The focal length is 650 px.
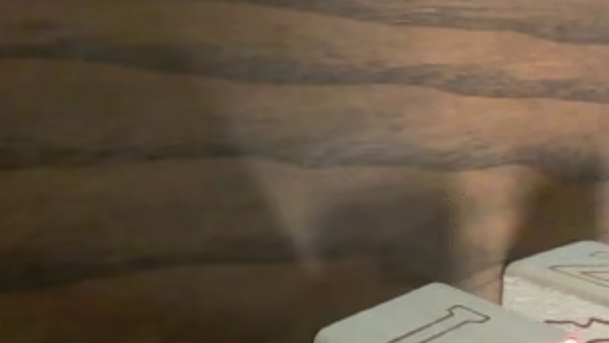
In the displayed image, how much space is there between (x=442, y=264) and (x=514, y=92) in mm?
36

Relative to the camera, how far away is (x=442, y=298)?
11.1 cm

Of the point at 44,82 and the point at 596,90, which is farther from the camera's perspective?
the point at 596,90

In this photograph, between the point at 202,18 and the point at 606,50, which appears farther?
the point at 606,50

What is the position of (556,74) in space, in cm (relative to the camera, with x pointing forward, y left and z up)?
(13.1, -5.1, 2.0)

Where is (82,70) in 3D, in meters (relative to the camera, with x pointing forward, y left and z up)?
(0.081, 0.027, 0.012)

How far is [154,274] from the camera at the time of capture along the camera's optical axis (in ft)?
0.294

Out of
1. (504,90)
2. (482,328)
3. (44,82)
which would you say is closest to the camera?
(44,82)

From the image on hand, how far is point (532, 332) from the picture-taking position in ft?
0.319

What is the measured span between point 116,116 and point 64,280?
0.022m

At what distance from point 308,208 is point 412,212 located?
22mm

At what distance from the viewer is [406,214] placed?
113 mm

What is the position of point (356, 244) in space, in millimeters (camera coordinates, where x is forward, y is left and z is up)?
(108, -9, -12)

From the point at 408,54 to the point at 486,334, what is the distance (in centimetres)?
4.7

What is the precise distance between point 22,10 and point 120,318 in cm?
4.0

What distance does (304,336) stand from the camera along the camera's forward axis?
10.5cm

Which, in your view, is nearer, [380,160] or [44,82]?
[44,82]

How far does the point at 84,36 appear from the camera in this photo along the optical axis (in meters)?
0.081

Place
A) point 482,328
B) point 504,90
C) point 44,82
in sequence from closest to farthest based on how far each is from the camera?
point 44,82 < point 482,328 < point 504,90

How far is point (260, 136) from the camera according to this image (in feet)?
0.313

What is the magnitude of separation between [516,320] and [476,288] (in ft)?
0.083

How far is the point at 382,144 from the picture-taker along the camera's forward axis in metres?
0.108

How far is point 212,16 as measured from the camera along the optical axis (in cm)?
8.9
